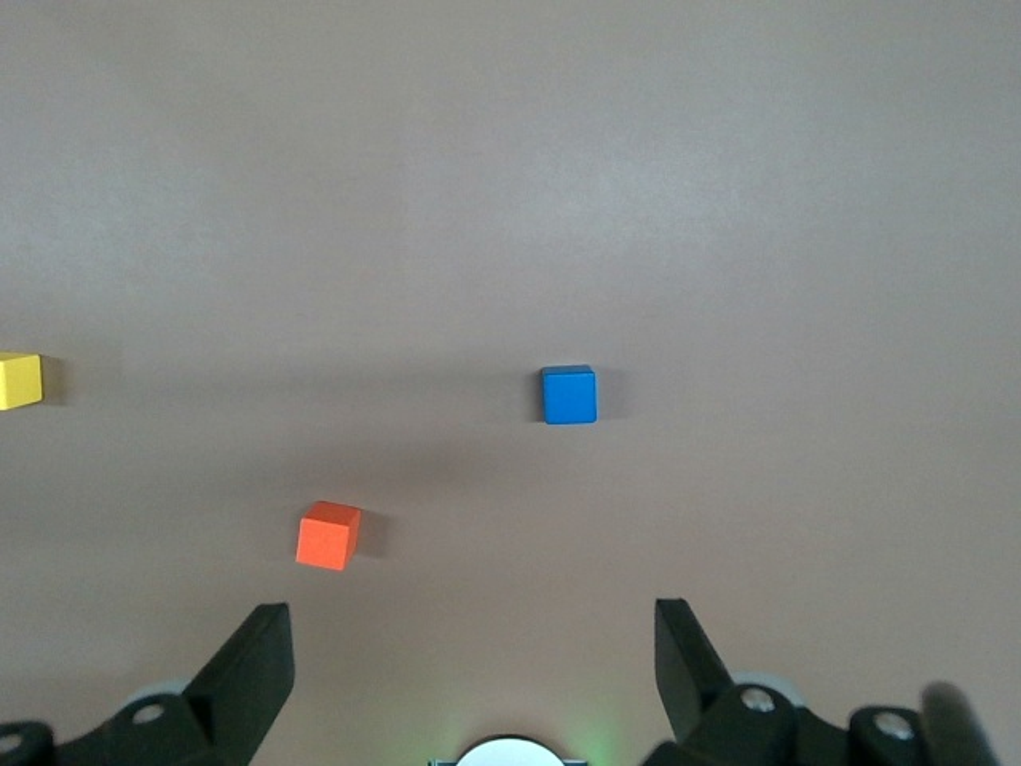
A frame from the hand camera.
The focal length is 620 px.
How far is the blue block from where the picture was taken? 58.8 centimeters
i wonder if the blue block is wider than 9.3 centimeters no
